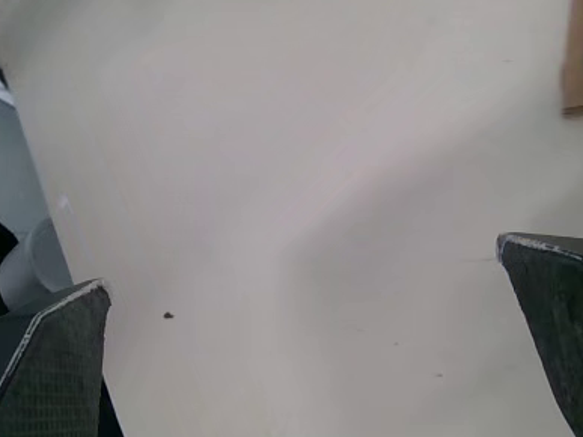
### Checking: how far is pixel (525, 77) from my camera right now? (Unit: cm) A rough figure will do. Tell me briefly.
Relative to the camera, pixel (525, 77) sits at a depth of 17cm.

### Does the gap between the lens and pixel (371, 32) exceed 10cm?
Yes

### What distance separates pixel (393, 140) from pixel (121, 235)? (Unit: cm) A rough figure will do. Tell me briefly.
A straight line from pixel (393, 140) to pixel (121, 235) would be 10cm long.

